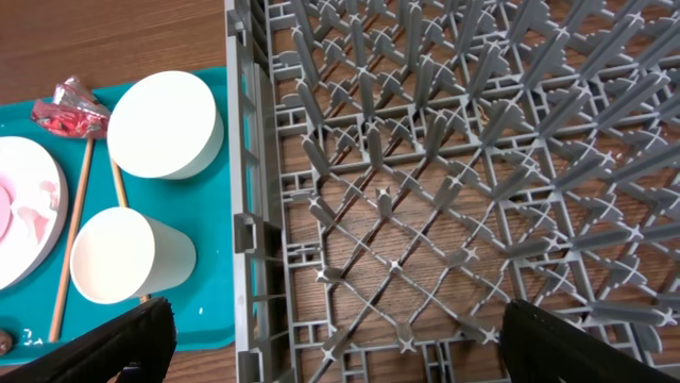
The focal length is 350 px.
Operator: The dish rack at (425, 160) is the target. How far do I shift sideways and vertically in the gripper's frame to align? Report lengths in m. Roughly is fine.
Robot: right: 0.09 m, then down: 0.04 m
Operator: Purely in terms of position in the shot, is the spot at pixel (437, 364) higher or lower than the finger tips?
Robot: lower
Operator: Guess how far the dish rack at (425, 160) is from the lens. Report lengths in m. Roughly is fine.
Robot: 0.34 m
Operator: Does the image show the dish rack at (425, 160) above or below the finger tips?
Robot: above
